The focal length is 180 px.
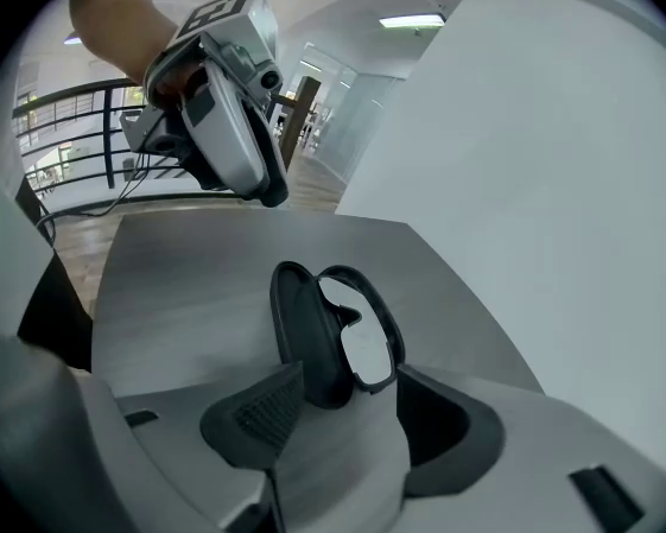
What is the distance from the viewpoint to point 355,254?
342 millimetres

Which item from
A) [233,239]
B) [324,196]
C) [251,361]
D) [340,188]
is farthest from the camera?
[340,188]

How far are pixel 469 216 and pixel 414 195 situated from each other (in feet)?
0.72

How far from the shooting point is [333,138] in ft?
11.95

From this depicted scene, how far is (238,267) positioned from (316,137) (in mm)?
4961

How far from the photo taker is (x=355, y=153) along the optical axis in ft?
10.58

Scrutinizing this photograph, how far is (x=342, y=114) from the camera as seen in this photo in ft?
10.95

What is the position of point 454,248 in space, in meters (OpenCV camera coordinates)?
(0.398, -0.062, 0.517)

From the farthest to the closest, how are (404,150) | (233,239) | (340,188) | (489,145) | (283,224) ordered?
(340,188)
(404,150)
(489,145)
(283,224)
(233,239)

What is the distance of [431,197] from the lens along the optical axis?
0.56 m

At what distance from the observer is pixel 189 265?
184 millimetres

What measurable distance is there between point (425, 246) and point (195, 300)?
60.0 centimetres

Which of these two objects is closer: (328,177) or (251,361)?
(251,361)

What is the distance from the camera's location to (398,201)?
673 millimetres

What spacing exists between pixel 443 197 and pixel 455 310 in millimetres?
393

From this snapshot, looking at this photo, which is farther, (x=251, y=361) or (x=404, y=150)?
(x=404, y=150)

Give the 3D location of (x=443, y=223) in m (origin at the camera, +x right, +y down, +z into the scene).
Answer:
(0.373, -0.149, 0.539)

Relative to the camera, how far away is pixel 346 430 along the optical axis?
0.411 feet

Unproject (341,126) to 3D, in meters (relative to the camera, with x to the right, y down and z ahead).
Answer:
(0.135, -3.093, 3.400)

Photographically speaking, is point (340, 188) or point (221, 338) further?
point (340, 188)

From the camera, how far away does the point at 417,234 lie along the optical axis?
60.0 cm

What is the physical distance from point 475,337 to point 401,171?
25.05 inches

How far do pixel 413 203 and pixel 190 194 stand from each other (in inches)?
70.69
